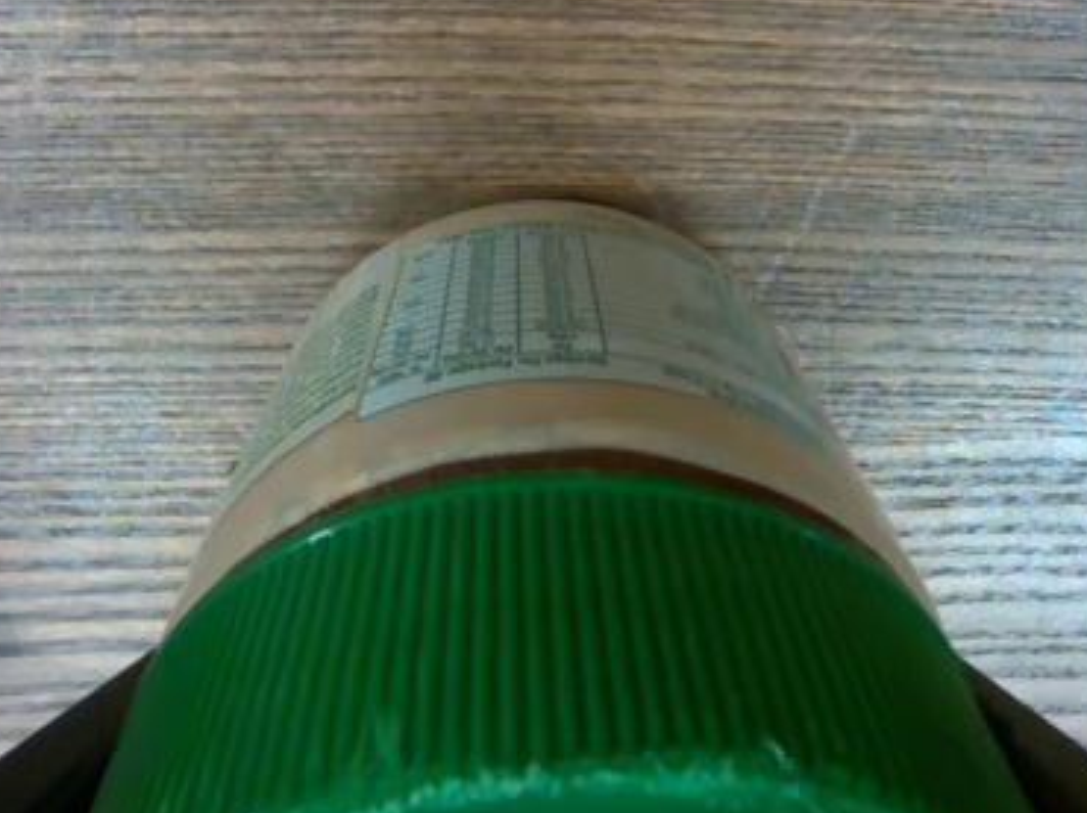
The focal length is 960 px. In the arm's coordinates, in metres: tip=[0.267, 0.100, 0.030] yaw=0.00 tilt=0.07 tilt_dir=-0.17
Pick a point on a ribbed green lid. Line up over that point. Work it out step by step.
Ribbed green lid: at (550, 667)
Spot straight below the gripper: (534, 454)
Gap right in the picture ≈ -0.002 m
Gap up in the picture ≈ 0.032 m (as if seen from straight overhead; perspective puts the point's pixel below the landing spot)
Picture right, in the arm's axes = (cos(yaw), sin(yaw)) = (cos(0.00), sin(0.00)) = (1.000, 0.000)
Picture up, in the arm's axes = (-sin(yaw), cos(yaw)) = (0.000, 1.000)
Move = gap right × picture right + gap up × picture up = -0.002 × (1.000, 0.000) + 0.032 × (0.000, 1.000) = (-0.002, 0.032) m
Goal = tip + move = (0.267, 0.100) + (-0.002, 0.032) = (0.265, 0.132) m
Length of the move = √((-0.002)² + 0.032²) = 0.032 m
Lined up to begin with (within 0.02 m)? 0.032 ≥ 0.02, so no
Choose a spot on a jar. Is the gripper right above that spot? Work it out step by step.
Jar: at (559, 356)
Spot straight below the gripper: (534, 454)
Gap right in the picture ≈ 0.000 m
Gap up in the picture ≈ 0.037 m
Picture right, in the arm's axes = (cos(yaw), sin(yaw)) = (cos(0.00), sin(0.00)) = (1.000, 0.000)
Picture up, in the arm's axes = (-sin(yaw), cos(yaw)) = (0.000, 1.000)
Move = gap right × picture right + gap up × picture up = 0.000 × (1.000, 0.000) + 0.037 × (0.000, 1.000) = (0.000, 0.037) m
Goal = tip + move = (0.267, 0.100) + (0.000, 0.037) = (0.267, 0.137) m
Length of the move = √(0.000² + 0.037²) = 0.037 m
Lined up (within 0.02 m)? 0.037 ≥ 0.02, so no
